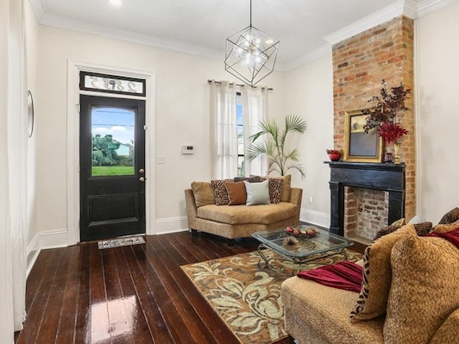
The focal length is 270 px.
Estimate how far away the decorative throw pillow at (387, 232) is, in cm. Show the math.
Edges: (373, 238), (400, 225)
Actual span ≈ 18.2 cm
Apparent span = √((400 − 373)² + (238 − 225)²) = 30 px
Distance from the camera = focal length × actual span / apparent span = 270 × 18.2 / 30 = 163.8 cm
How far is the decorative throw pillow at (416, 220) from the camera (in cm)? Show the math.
Edges: (407, 222), (422, 219)
Actual span ≈ 10.3 cm
Apparent span = √((422 − 407)² + (222 − 219)²) = 15 px
Distance from the camera = focal length × actual span / apparent span = 270 × 10.3 / 15 = 185.4 cm
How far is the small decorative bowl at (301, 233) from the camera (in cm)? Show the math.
Edges: (284, 231), (318, 232)
Actual span ≈ 36.7 cm
Apparent span = √((318 − 284)² + (232 − 231)²) = 34 px
Distance from the camera = focal length × actual span / apparent span = 270 × 36.7 / 34 = 291.4 cm
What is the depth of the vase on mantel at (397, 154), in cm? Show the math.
Edges: (396, 142), (397, 164)
Actual span ≈ 28.2 cm
Apparent span = √((397 − 396)² + (164 − 142)²) = 22 px
Distance from the camera = focal length × actual span / apparent span = 270 × 28.2 / 22 = 346.1 cm
